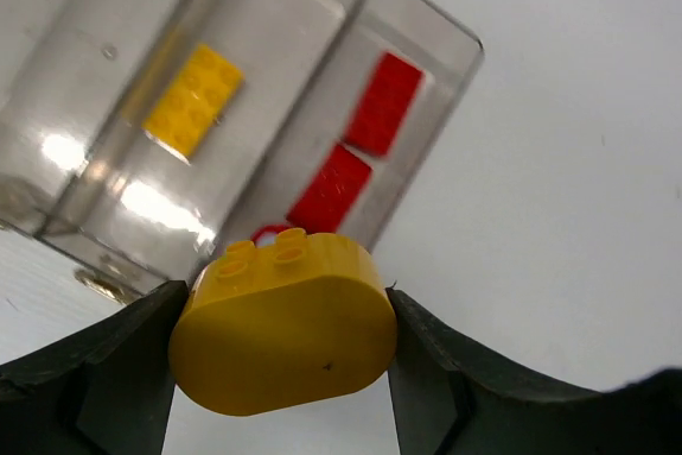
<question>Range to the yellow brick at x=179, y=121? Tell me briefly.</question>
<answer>About 0.284 metres.</answer>
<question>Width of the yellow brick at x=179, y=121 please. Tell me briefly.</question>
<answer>Around 0.033 metres across.</answer>
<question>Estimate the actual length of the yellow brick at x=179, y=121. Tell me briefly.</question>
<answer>Maybe 0.064 metres.</answer>
